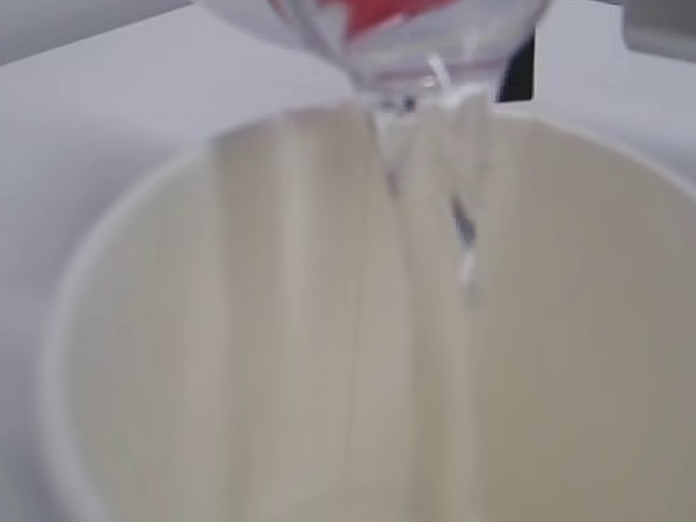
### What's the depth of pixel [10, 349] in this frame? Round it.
Approx. 25 centimeters

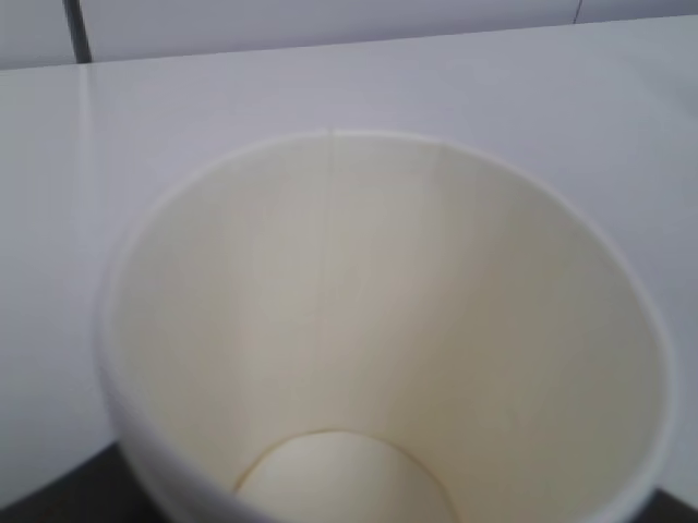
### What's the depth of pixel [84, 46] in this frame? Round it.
Approx. 31 centimeters

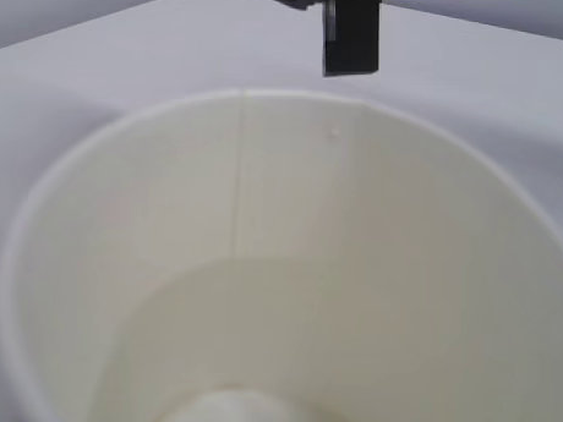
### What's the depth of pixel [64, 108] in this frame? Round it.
Approx. 37 centimeters

